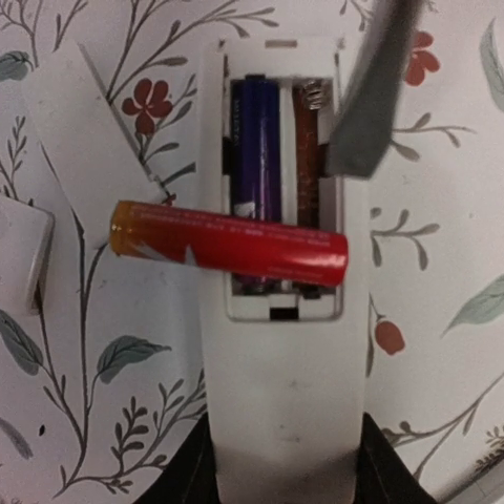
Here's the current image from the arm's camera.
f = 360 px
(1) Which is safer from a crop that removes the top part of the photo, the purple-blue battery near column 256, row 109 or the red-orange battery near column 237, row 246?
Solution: the red-orange battery
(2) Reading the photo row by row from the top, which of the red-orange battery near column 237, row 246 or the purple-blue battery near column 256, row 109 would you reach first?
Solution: the purple-blue battery
